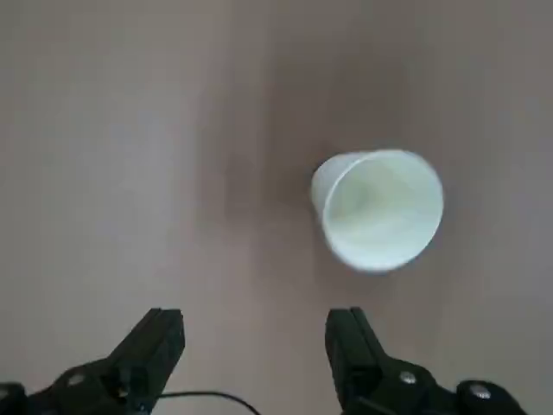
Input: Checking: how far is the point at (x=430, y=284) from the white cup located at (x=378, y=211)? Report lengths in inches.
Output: 4.4
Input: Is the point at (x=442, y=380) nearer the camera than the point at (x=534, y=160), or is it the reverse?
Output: point at (x=534, y=160)
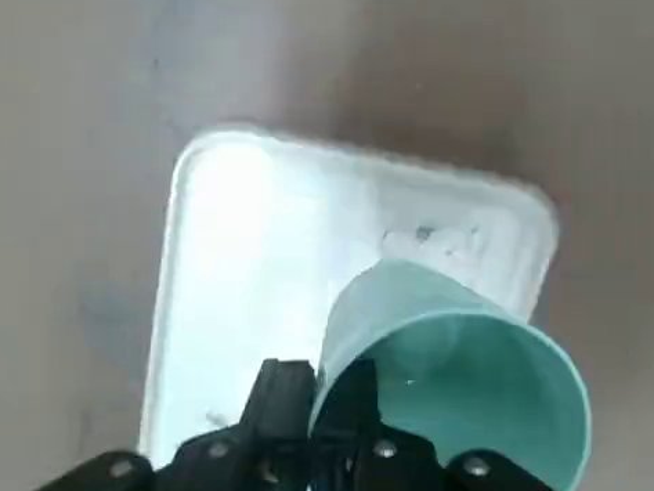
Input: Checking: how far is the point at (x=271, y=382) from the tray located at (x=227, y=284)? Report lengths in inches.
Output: 7.8
